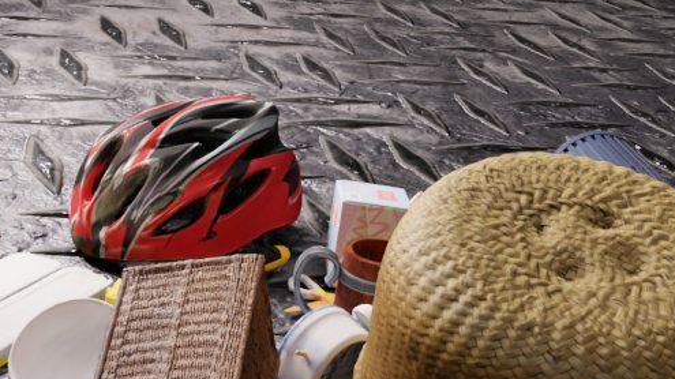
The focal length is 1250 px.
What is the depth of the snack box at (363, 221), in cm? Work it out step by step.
Endpoints: (331, 204), (410, 204)
Real span ~ 8.4 cm
Apparent span = 410 - 331 = 79 px
Depth = focal length * real span / apparent span = 1250 * 8.4 / 79 = 132.9 cm
